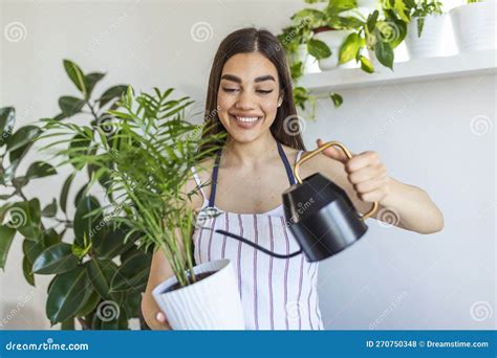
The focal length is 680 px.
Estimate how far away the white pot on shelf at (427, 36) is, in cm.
175.7
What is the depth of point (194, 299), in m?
0.888
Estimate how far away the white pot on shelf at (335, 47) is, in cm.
190.3
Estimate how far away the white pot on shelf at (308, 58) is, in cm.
202.1
